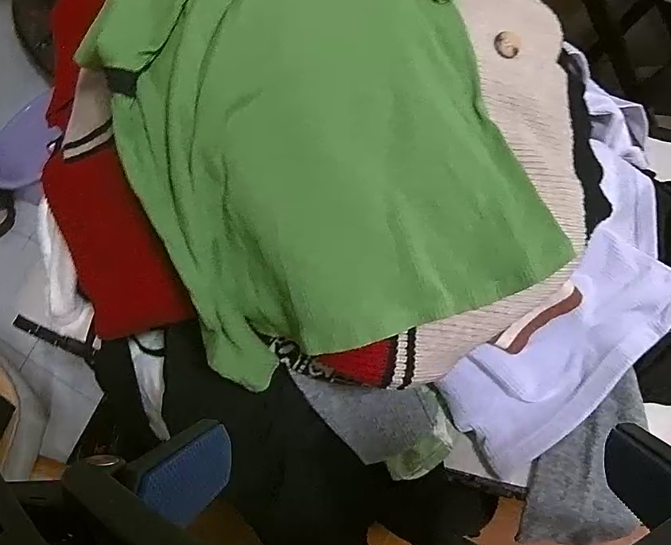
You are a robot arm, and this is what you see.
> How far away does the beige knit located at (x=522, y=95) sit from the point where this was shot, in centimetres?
Approximately 46.1 centimetres.
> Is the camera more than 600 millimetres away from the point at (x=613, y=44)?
Yes.
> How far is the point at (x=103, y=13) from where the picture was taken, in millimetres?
Approximately 428 millimetres.
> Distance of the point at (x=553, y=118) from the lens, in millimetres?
Approximately 468 millimetres.
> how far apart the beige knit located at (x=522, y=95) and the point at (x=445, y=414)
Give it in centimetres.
Approximately 29.2 centimetres.
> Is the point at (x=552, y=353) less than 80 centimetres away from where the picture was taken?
Yes.
